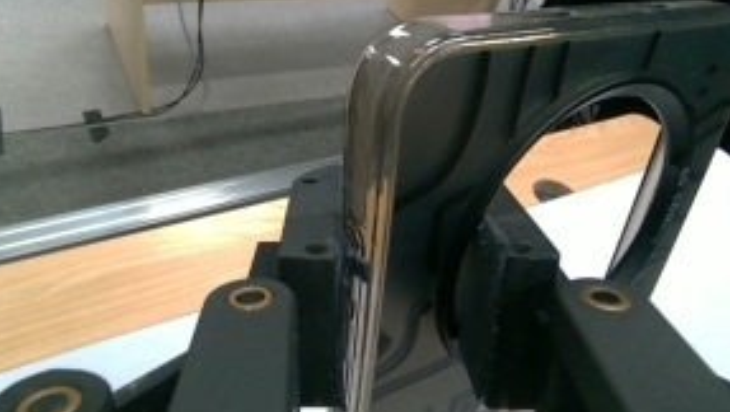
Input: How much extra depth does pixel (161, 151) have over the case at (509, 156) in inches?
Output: 56.6
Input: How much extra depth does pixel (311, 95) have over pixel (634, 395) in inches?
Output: 71.0
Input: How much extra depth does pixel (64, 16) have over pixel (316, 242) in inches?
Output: 73.9
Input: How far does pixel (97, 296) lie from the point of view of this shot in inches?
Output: 15.1
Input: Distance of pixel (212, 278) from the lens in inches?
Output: 16.4
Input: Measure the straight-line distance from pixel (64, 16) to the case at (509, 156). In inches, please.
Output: 90.4
